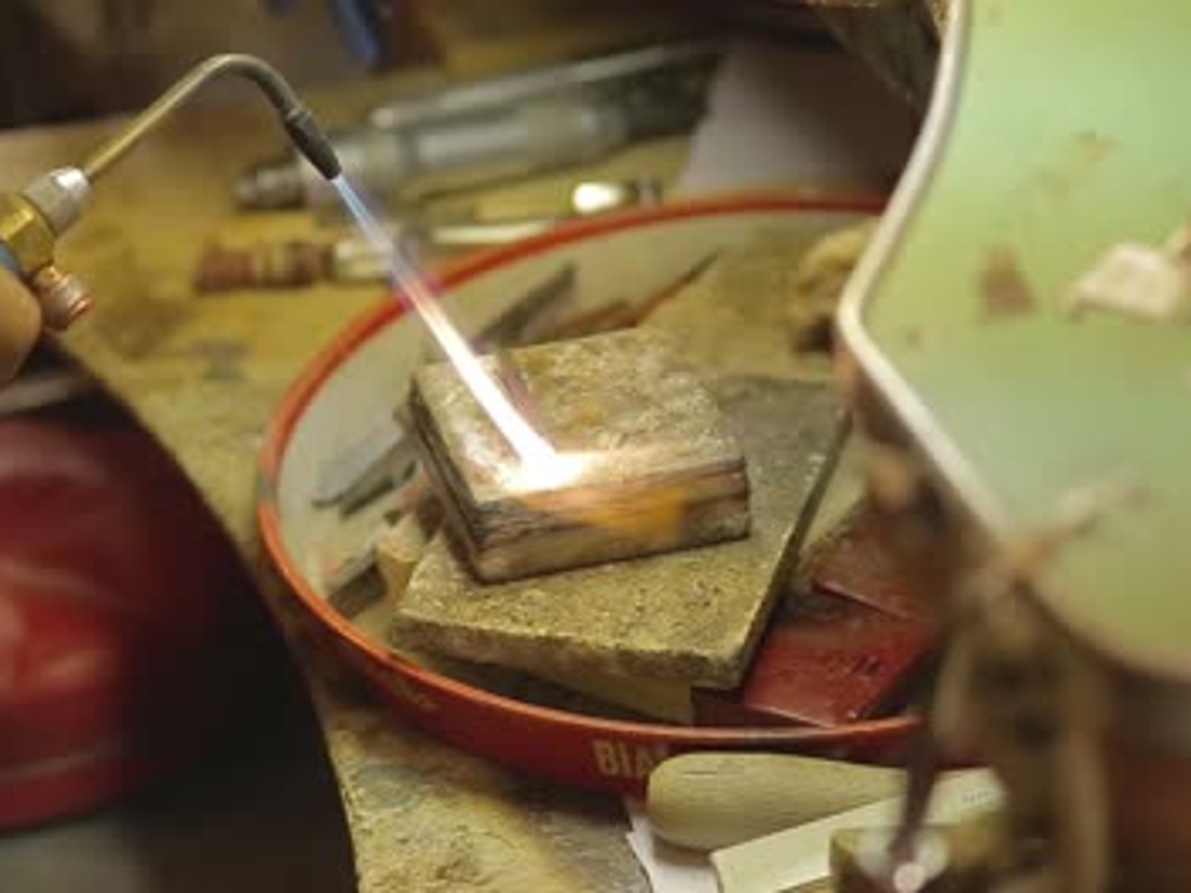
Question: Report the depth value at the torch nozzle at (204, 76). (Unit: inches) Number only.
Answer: 40.8

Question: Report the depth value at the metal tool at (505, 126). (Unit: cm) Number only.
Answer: 143.9

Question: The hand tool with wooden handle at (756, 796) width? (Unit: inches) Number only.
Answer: 1.0

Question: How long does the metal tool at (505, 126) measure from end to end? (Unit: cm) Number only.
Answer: 23.1

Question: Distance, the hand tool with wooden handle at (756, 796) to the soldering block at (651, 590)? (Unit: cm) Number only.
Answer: 8.6

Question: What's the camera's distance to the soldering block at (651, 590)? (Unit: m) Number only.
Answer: 1.035

